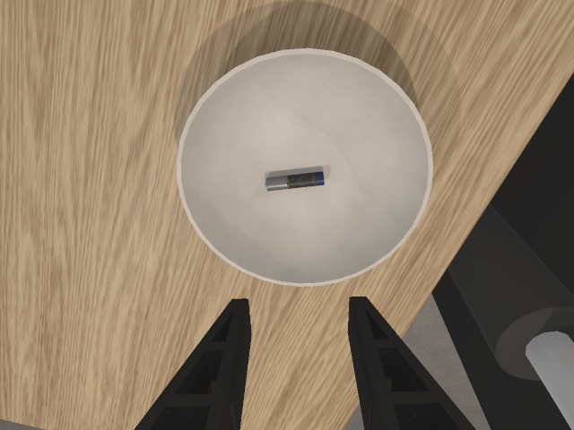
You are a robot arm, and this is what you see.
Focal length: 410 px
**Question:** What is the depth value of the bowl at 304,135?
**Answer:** Roughly 29.9 cm from the viewpoint.

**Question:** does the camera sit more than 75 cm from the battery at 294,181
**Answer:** no

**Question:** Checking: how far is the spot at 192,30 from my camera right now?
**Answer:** Maybe 27.3 cm.

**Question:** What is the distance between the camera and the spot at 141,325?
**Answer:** 39.9 cm.

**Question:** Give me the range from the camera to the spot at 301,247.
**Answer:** 32.8 cm.

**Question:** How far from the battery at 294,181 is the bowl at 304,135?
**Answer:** It's about 3.4 cm.

